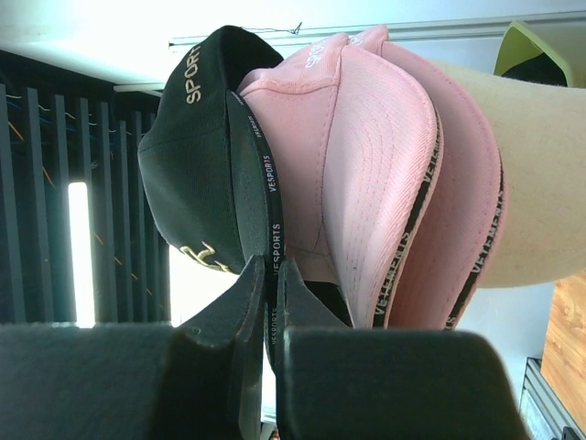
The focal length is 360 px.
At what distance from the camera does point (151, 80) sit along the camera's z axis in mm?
2082

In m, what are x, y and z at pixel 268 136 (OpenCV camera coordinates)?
(-0.010, -0.039, 0.171)

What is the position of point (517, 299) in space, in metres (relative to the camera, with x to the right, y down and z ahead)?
(0.528, 0.189, 0.819)

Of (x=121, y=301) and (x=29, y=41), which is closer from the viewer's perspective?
(x=29, y=41)

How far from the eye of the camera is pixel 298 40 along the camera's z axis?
86.4cm

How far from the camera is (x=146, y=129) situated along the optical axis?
8.407 feet

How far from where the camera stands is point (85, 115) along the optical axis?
80.27 inches

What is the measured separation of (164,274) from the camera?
9.412 feet

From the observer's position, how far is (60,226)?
1959 mm

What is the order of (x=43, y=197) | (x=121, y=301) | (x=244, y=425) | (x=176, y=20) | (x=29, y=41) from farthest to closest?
1. (x=121, y=301)
2. (x=43, y=197)
3. (x=29, y=41)
4. (x=176, y=20)
5. (x=244, y=425)

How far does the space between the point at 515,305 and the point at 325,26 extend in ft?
2.581

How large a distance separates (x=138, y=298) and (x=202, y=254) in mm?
2747

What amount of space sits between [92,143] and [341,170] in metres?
2.421

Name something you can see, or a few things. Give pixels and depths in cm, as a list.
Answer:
- pink caps (366, 156): 13.9 cm
- dark tape (272, 197): 14.5 cm
- black cap (192, 175): 18.6 cm

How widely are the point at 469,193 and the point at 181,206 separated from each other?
14.0 cm

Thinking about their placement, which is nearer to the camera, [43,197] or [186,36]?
[186,36]

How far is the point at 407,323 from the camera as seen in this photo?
143mm

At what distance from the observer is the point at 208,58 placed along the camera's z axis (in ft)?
0.609
